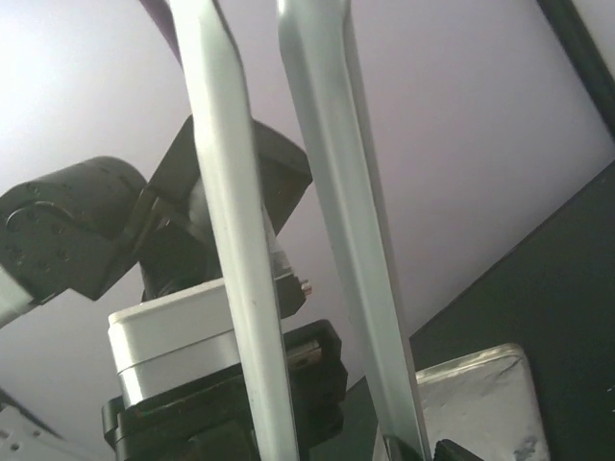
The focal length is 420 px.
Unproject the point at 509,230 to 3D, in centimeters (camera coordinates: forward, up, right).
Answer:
(69.4, -0.1, 34.1)

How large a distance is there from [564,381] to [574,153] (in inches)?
17.56

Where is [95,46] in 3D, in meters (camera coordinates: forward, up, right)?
(0.556, 0.247, -0.284)

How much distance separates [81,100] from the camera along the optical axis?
0.56m

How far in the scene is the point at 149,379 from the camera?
109 millimetres

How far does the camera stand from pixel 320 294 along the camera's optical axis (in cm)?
66.0

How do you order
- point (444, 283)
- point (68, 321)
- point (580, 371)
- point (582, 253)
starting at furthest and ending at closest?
point (444, 283), point (68, 321), point (582, 253), point (580, 371)

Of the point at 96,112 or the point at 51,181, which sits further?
the point at 96,112

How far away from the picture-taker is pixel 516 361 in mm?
455

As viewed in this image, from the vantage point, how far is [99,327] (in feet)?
2.00

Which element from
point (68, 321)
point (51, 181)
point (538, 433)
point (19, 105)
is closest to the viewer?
point (51, 181)

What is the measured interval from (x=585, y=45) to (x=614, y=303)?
429 mm

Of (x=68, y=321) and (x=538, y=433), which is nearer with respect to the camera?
(x=538, y=433)

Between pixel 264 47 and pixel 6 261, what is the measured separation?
47.1cm

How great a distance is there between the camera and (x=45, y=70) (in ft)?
1.81

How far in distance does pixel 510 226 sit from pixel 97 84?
0.67 m

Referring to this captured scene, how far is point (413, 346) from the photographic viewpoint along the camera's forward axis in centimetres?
60.2

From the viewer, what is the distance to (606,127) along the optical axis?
687 millimetres

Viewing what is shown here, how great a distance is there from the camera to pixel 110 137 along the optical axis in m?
0.58

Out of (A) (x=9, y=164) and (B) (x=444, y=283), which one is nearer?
(A) (x=9, y=164)

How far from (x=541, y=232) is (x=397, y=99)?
0.963ft

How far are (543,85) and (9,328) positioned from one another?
0.89 meters

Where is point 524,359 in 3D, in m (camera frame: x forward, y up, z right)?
(0.446, -0.140, 0.235)
